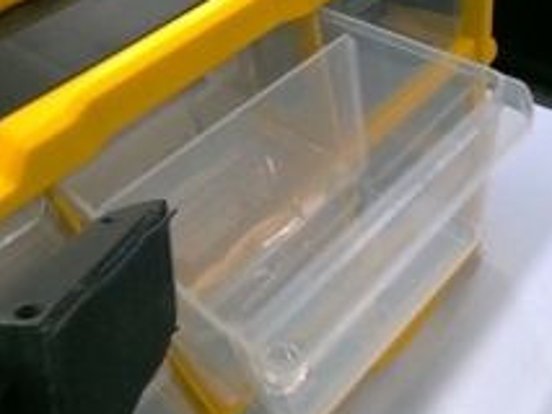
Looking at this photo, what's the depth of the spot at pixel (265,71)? 24.3 centimetres
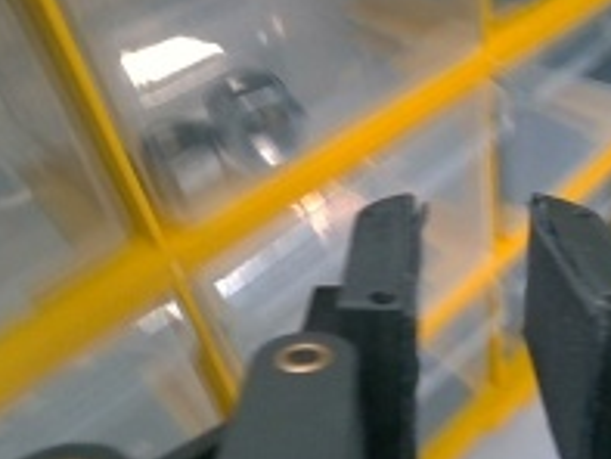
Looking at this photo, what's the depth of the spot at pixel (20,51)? 12.9 centimetres
